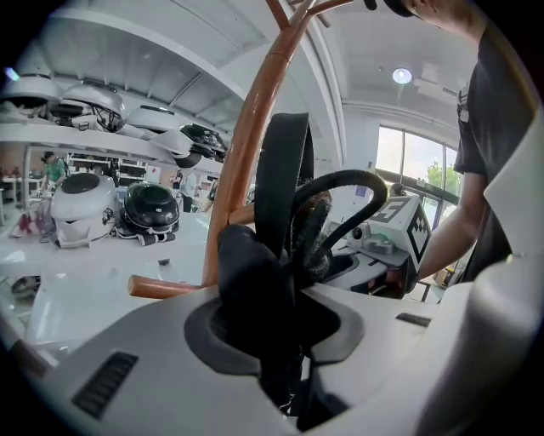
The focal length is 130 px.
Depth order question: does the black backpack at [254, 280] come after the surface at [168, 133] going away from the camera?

no

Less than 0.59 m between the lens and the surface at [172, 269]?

no

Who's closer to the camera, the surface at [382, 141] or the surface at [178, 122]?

surface at [178, 122]

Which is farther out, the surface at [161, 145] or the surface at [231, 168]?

surface at [161, 145]

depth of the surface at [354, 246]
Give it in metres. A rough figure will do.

0.17

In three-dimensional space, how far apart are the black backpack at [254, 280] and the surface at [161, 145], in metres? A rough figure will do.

0.52

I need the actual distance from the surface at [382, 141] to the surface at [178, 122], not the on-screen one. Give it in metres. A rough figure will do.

5.79

